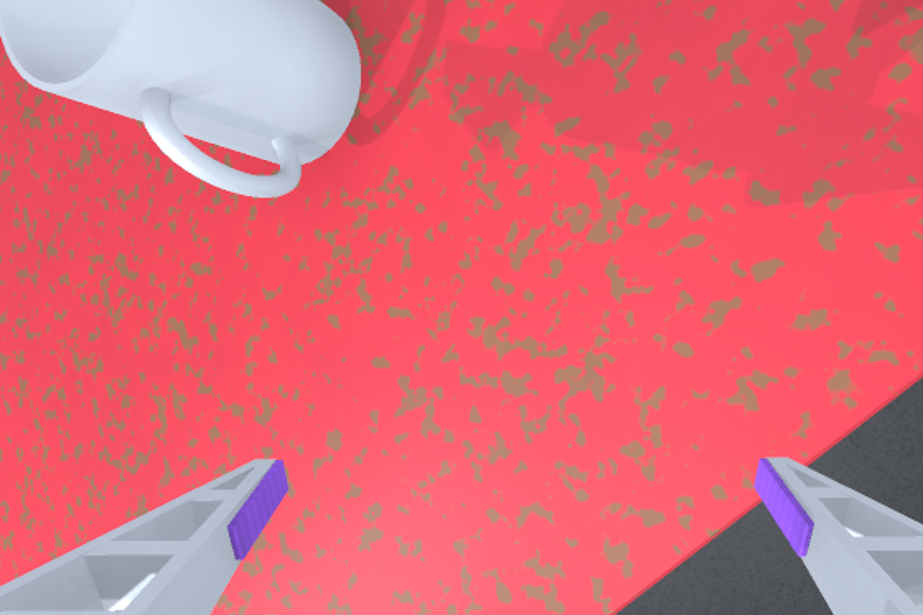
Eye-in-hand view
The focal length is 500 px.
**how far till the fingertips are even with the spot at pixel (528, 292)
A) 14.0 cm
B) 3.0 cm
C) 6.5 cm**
A

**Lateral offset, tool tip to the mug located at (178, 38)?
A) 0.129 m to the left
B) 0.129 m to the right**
A

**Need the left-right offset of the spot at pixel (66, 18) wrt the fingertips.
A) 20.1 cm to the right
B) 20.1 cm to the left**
B

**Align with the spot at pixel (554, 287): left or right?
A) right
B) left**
A

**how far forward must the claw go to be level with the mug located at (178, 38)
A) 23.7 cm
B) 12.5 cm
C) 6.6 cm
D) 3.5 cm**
B

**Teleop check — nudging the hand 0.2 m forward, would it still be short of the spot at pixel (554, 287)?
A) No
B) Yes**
A

